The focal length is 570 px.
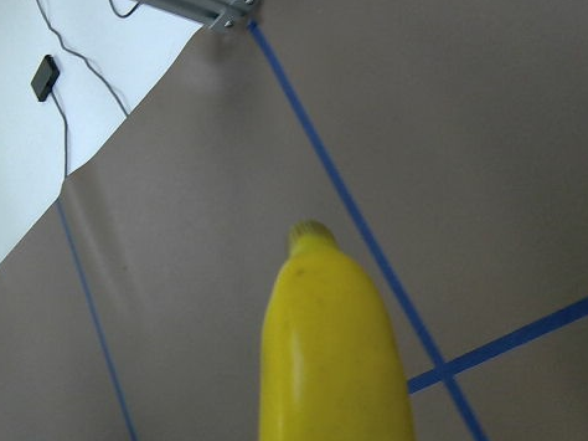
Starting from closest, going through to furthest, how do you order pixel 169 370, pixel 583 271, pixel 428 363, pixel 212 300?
pixel 583 271 < pixel 428 363 < pixel 212 300 < pixel 169 370

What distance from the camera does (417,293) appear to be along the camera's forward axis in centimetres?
44.1

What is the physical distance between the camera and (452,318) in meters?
0.42

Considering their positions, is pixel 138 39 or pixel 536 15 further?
pixel 138 39

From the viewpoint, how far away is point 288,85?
1.674 feet

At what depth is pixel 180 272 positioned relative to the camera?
23.56 inches

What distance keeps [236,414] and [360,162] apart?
270mm

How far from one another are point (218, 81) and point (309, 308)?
1.497ft

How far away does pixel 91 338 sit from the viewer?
69.2cm

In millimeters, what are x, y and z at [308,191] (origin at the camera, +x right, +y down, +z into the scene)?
(12, -25, 500)

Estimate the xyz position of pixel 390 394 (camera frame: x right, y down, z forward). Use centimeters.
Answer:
(2.2, 3.9, 13.1)

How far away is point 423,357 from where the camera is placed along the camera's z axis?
1.441 feet

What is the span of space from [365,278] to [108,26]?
0.81 m

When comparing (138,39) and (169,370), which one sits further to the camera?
(138,39)

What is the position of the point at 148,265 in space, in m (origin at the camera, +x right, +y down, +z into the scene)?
(-0.160, 0.049, 0.628)

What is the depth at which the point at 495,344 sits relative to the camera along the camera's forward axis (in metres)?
0.41

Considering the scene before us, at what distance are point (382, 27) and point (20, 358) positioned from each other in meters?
0.66

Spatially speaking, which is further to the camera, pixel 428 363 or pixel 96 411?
pixel 96 411

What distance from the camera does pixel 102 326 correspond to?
0.68m

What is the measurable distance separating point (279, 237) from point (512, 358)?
217mm

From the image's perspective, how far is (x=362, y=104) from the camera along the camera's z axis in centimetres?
46.5

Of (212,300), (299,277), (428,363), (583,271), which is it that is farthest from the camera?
(212,300)

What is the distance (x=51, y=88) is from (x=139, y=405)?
56.8 centimetres
